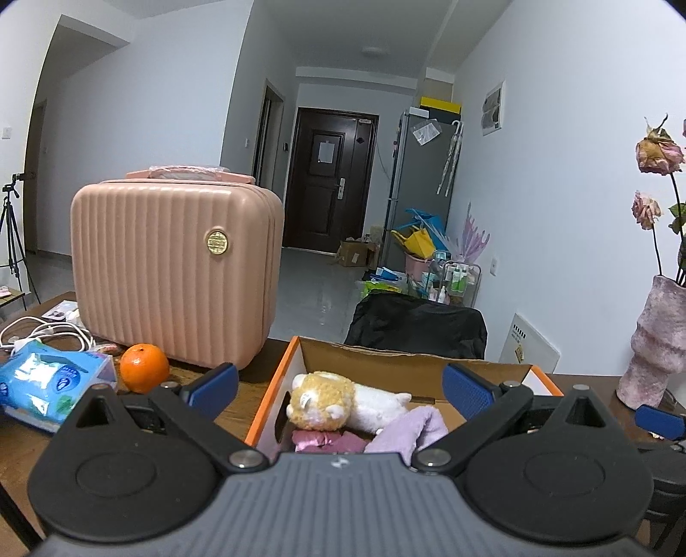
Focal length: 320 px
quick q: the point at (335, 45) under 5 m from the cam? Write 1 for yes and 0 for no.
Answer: 1
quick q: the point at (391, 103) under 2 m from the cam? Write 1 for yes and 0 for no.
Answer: 0
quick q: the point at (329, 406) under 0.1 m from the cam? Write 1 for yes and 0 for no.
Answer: 0
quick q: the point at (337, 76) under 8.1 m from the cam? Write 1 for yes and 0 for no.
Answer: 1
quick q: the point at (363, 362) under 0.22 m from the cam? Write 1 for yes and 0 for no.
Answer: 0
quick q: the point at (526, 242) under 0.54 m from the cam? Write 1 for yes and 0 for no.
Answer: 0
